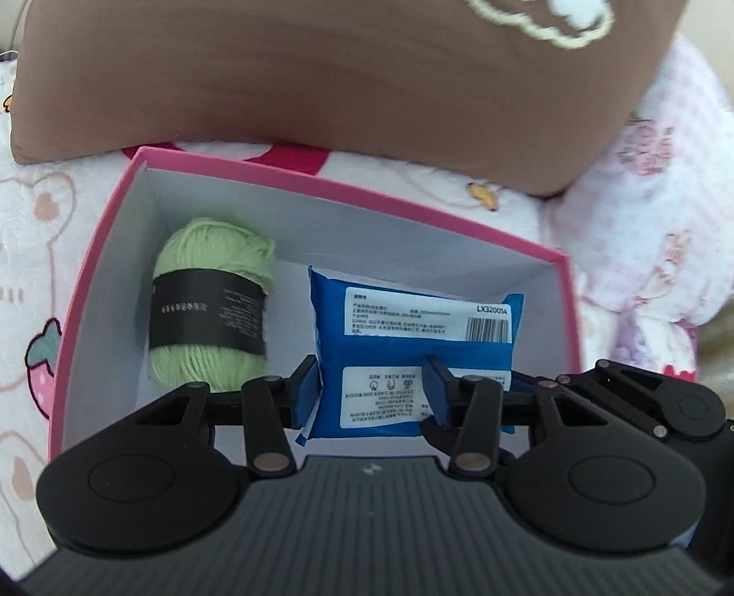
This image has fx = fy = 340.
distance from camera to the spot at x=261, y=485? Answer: 2.1 in.
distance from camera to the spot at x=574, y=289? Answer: 8.3 in.
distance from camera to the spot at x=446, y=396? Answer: 4.1 in.
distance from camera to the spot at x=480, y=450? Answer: 2.4 in.
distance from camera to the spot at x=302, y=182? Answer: 6.7 in.
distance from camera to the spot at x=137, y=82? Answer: 6.9 in.
